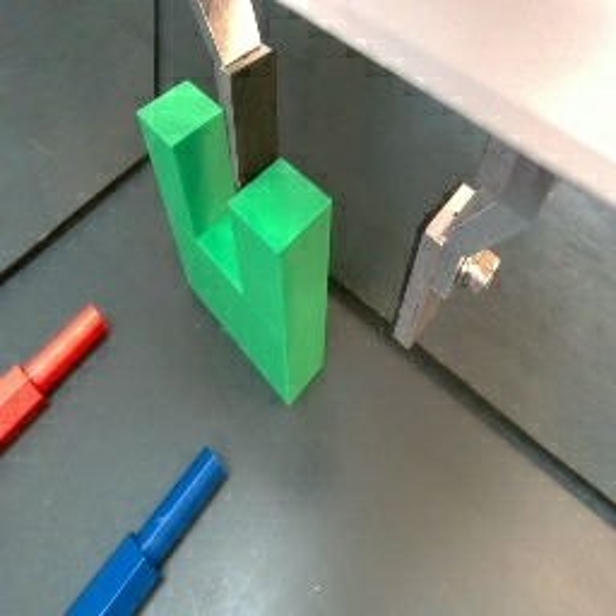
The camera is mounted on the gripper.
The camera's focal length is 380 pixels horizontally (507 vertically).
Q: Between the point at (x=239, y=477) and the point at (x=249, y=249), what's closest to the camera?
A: the point at (x=249, y=249)
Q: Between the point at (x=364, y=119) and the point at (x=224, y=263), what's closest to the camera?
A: the point at (x=224, y=263)
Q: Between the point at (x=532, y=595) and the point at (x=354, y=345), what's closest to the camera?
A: the point at (x=532, y=595)
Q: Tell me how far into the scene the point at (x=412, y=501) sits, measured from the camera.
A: 19.6 cm
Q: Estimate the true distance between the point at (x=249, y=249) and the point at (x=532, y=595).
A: 17.9 cm
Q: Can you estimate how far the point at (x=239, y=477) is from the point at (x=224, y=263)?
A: 8.6 cm
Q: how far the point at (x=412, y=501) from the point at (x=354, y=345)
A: 7.6 cm
